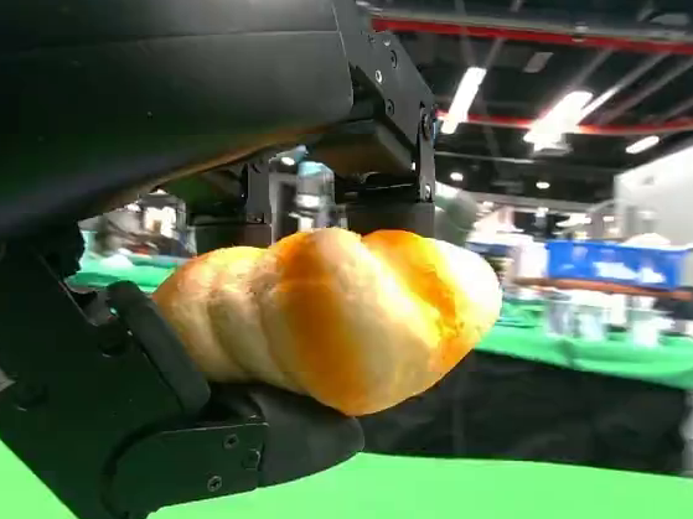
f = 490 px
Seen from the camera, pixel x=512, y=83 lies at a depth of 438 centimetres.
From the camera's viewpoint, the farther of pixel x=370, y=476 and pixel x=544, y=330 is pixel x=544, y=330.
A string stretched from pixel x=608, y=60 to pixel x=370, y=476 would measure 428 centimetres.
The range from the camera to pixel x=572, y=97 is 439 centimetres.
Pixel x=608, y=60 is at a depth of 373 centimetres.
Seen from the camera, pixel x=634, y=134 lies at a depth of 480 centimetres.
